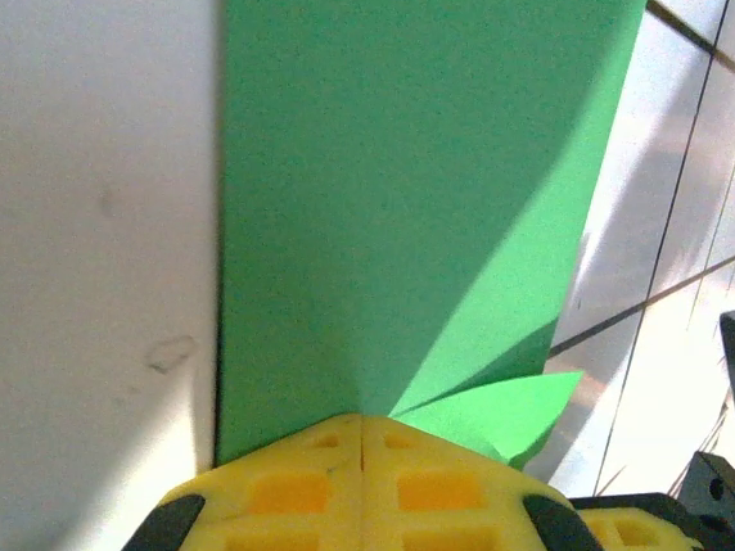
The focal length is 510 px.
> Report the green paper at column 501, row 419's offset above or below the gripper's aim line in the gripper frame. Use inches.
0.9 inches down
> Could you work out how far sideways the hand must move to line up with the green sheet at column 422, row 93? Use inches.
0.4 inches to the right
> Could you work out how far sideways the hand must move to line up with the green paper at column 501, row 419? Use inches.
1.5 inches to the right
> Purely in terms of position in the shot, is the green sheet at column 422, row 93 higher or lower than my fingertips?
higher
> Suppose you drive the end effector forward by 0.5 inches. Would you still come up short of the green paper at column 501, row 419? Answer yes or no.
yes
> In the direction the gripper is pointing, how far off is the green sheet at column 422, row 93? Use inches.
0.6 inches
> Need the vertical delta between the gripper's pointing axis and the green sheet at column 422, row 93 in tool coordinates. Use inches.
2.4 inches up
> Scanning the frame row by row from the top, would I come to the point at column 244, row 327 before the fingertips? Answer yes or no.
yes
